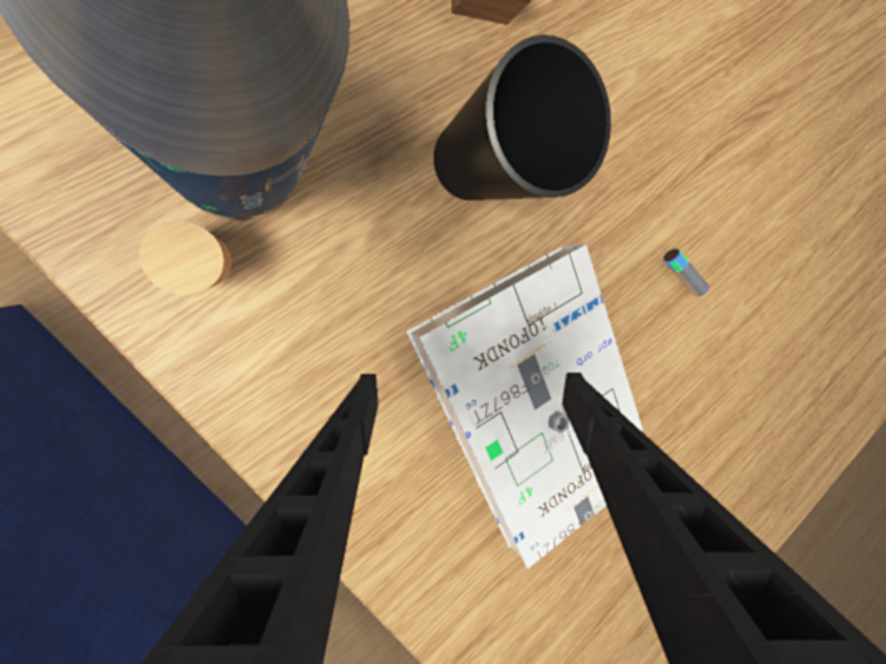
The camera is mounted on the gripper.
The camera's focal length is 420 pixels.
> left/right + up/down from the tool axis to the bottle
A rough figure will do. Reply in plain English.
About 5 centimeters to the left and 9 centimeters up.
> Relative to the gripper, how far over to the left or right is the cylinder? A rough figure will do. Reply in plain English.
12 centimeters to the left, roughly.
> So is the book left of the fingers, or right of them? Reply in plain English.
The answer is right.
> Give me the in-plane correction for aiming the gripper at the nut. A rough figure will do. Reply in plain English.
Correction is 7 centimeters to the right and 10 centimeters down.
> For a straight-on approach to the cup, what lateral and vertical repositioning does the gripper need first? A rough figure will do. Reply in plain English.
Translate 4 centimeters to the right and 8 centimeters up.
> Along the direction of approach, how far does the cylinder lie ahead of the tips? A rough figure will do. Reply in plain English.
Close to 5 centimeters.
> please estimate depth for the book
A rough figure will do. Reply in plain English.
That's 28 centimeters.
